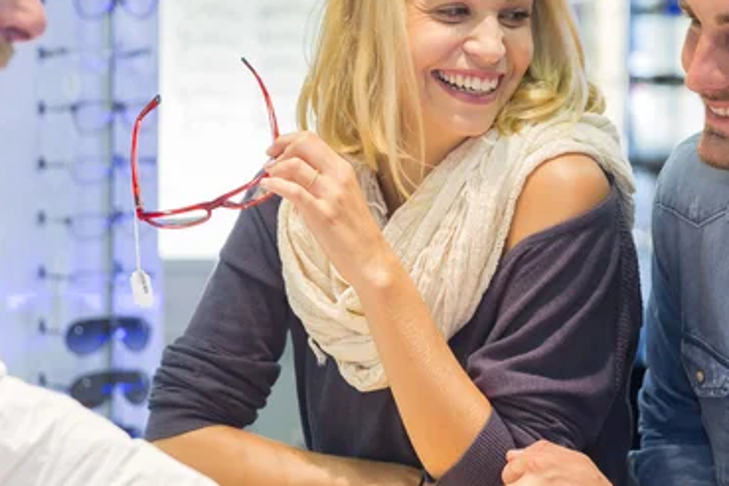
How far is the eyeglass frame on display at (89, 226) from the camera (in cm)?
478.1
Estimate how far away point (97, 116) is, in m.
4.77
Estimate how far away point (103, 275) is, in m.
4.79
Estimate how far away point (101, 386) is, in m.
4.86
